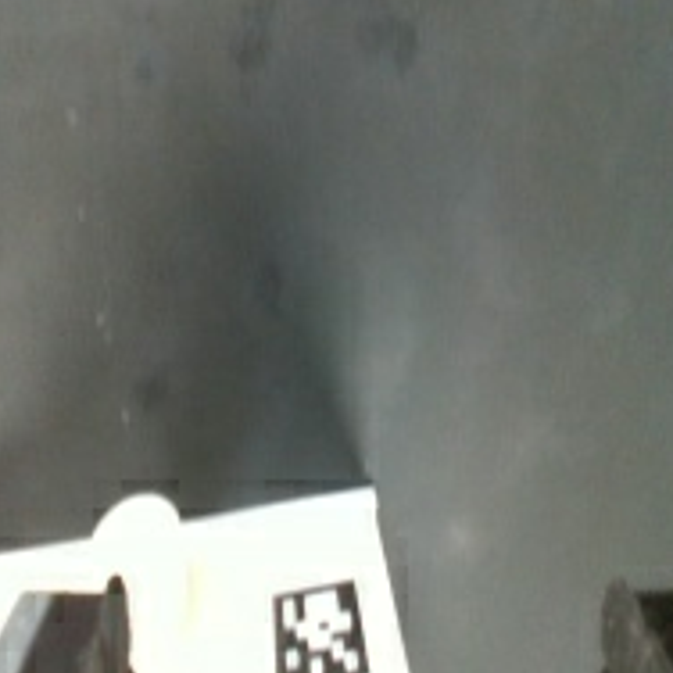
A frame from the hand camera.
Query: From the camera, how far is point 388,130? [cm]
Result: Somewhere near 13.6 centimetres.
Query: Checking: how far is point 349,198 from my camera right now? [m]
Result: Looks like 0.139 metres.
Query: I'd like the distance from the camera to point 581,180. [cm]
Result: It's 14.6 centimetres away.
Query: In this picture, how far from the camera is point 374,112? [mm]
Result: That's 135 millimetres.
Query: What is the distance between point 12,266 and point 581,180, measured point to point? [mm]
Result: Best guess: 140 millimetres.
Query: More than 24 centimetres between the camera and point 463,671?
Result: no
